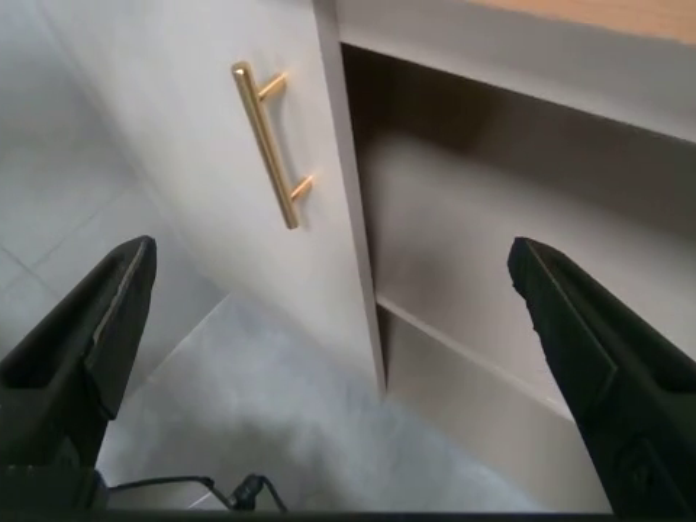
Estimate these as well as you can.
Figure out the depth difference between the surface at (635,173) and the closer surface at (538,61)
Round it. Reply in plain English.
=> By about 31 centimetres.
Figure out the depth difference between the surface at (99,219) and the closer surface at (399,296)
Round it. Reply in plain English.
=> By about 19 centimetres.
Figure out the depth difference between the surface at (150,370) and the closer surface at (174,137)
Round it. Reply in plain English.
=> By about 41 centimetres.
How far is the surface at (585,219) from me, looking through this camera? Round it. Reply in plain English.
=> 53 centimetres or so.
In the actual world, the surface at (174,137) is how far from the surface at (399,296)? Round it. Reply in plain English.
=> Estimated: 31 centimetres.
